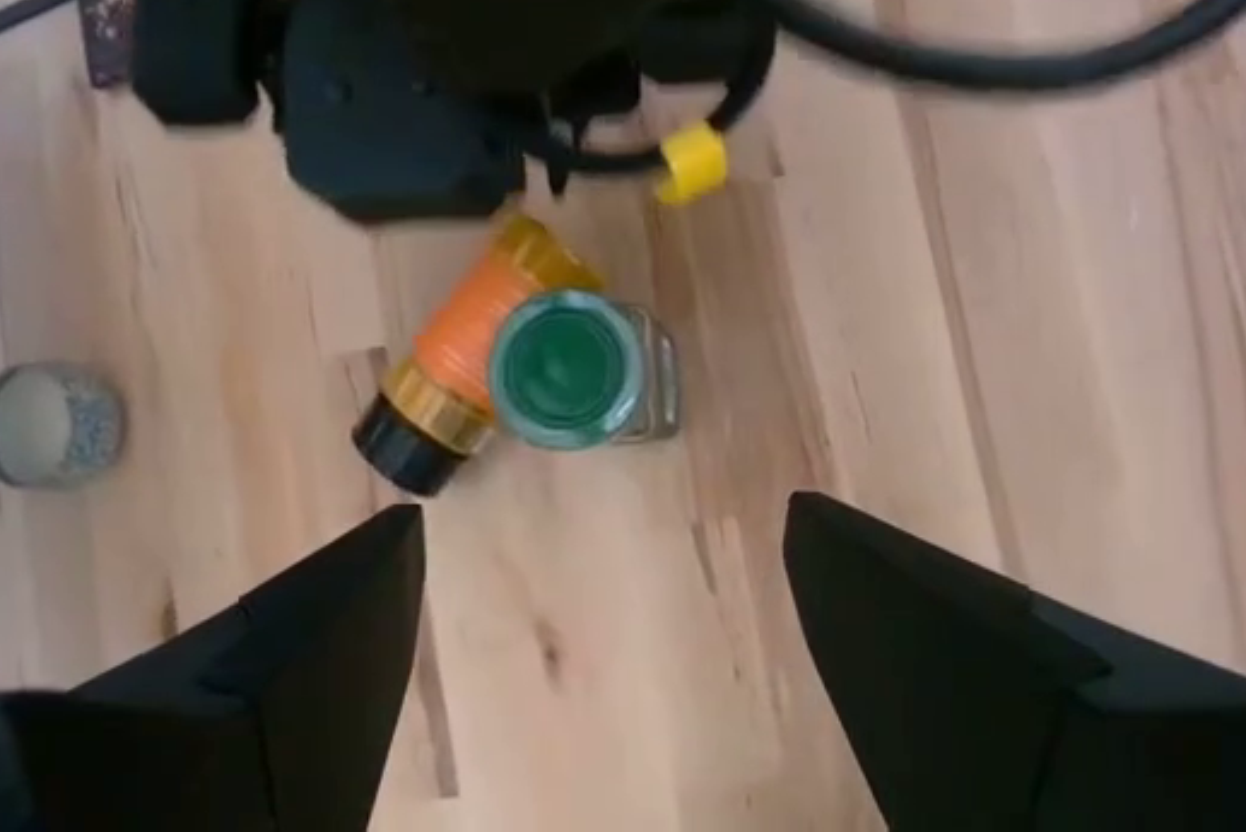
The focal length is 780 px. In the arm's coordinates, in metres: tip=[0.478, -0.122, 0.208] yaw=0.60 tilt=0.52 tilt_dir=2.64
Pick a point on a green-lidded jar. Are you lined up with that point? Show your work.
Green-lidded jar: pixel (584, 348)
Going straight down, the gripper lands at: (694, 510)
Gap right in the picture ≈ -0.022 m
Gap up in the picture ≈ 0.045 m
Picture right, in the arm's axes = (cos(yaw), sin(yaw)) = (cos(0.60), sin(0.60)) = (0.825, 0.565)
Picture up, in the arm's axes = (-sin(yaw), cos(yaw)) = (-0.565, 0.825)
Move = gap right × picture right + gap up × picture up = -0.022 × (0.825, 0.565) + 0.045 × (-0.565, 0.825) = (-0.044, 0.025) m
Goal = tip + move = (0.478, -0.122) + (-0.044, 0.025) = (0.434, -0.097) m
Length of the move = √((-0.044)² + 0.025²) = 0.051 m
Lined up (within 0.02 m)? 0.051 ≥ 0.02, so no
